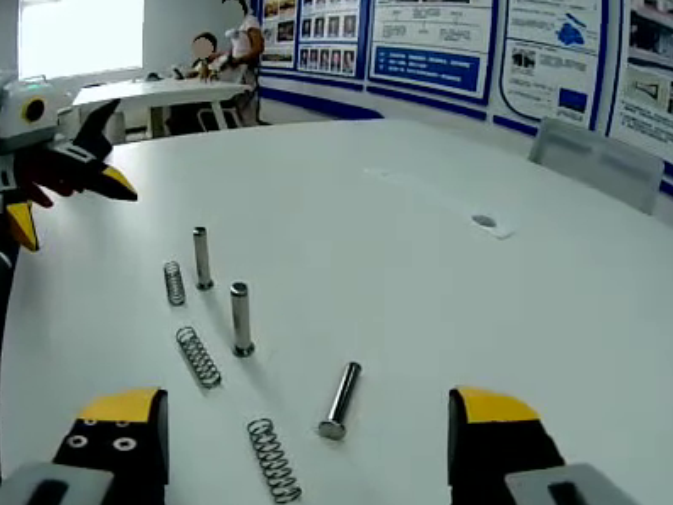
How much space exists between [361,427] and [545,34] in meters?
2.278

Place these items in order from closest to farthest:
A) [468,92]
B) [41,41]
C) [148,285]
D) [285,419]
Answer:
[285,419] < [148,285] < [468,92] < [41,41]

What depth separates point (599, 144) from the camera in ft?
2.500

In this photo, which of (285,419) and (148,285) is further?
(148,285)

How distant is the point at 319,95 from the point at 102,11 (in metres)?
2.914

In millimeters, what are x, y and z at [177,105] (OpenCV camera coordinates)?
(-1175, -1079, 2300)

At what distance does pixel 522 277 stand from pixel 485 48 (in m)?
2.172

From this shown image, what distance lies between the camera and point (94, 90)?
230.8 centimetres

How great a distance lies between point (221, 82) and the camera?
239.8 centimetres

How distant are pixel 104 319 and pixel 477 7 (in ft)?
8.346

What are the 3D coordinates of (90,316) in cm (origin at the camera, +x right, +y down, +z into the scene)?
(-20.8, 5.9, 25.0)

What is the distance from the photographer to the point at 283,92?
3.844 meters

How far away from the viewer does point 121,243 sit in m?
0.354

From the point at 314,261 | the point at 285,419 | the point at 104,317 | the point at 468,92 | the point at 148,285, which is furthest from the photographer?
the point at 468,92

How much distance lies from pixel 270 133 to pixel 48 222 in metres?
0.618

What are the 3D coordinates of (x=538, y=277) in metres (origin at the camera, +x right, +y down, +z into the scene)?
(0.241, 0.033, 0.378)

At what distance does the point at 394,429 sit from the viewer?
8.10 inches

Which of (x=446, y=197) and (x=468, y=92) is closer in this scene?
(x=446, y=197)

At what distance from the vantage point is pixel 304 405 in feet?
0.710

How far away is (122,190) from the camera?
300 millimetres

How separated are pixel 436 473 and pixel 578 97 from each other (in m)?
2.160

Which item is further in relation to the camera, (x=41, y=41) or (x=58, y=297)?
(x=41, y=41)

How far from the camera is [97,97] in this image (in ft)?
5.828
